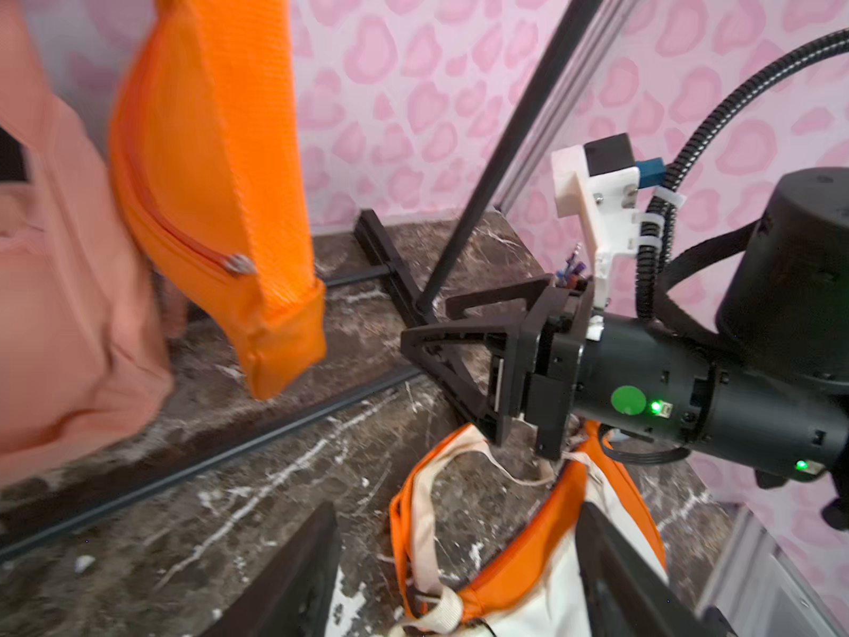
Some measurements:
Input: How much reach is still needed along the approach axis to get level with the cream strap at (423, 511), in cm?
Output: about 20.1 centimeters
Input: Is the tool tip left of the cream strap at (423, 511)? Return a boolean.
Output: false
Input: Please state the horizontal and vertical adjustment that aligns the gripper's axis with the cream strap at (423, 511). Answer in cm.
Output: left by 3.7 centimeters / down by 27.3 centimeters
